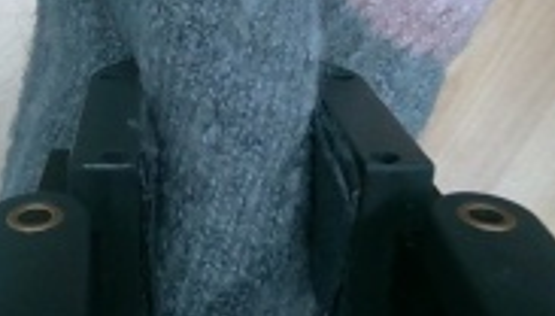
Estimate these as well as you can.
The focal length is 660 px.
The distance between the camera and the point at (62, 296) comes out to 6.0 cm.
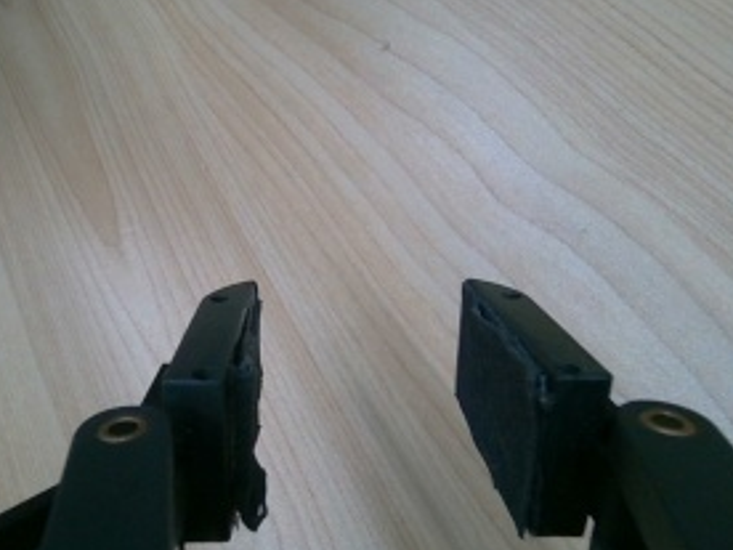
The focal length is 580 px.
The distance between the camera and the point at (606, 211) comes out to 16.7 cm.
